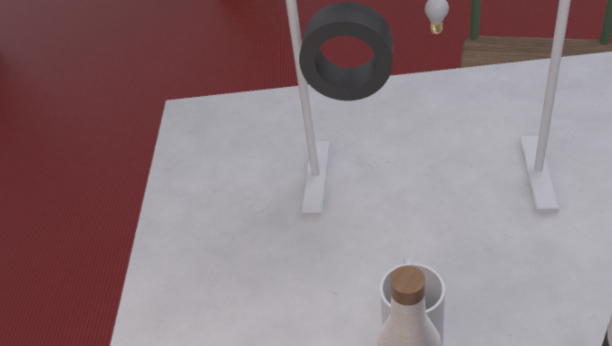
Along the camera's viewing axis, pixel x=437, y=341 is 604 mm out.
In this image, the depth of pixel x=294, y=146 is roughly 1075 mm.
The distance between the lens and the bulb at pixel x=436, y=13 is 785 mm.
Along the camera's viewing axis, the bottle at pixel x=408, y=334 is 582 mm out.
The 3D distance between pixel x=236, y=281 and the bulb at pixel x=436, y=13 comes to 430 mm.
In the real scene, pixel x=294, y=146 and the bottle at pixel x=408, y=334 are separated by 539 mm, point to point.
From where the picture was taken, pixel x=236, y=281 is about 877 mm away.
